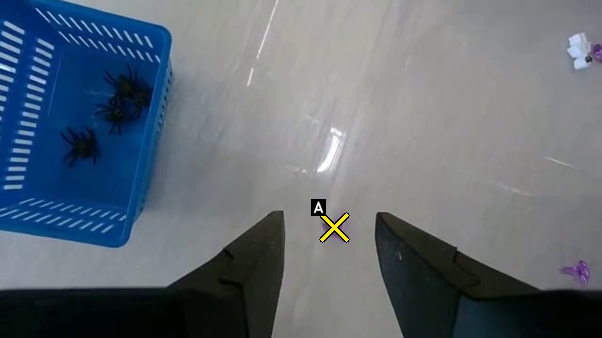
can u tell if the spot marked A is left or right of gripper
Right.
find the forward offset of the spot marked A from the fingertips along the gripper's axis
Approximately 14.9 centimeters.
